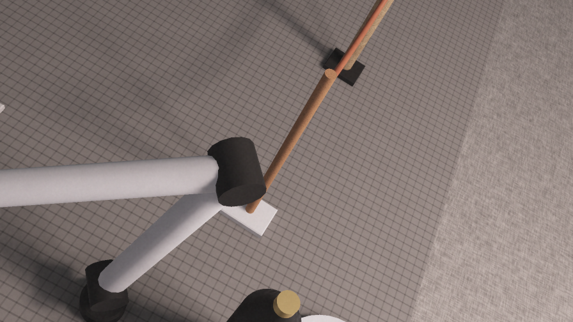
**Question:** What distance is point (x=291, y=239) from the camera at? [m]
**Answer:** The depth is 1.2 m.

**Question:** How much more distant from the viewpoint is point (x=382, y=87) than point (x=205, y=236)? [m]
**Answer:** Roughly 0.3 m.

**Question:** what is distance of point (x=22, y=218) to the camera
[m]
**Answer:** It's about 1.0 m away.

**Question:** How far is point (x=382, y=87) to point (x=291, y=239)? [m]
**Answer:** It's about 0.5 m.

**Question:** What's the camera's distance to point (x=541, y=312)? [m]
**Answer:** Roughly 2.3 m from the viewpoint.

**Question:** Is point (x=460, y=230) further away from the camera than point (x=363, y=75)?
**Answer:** Yes

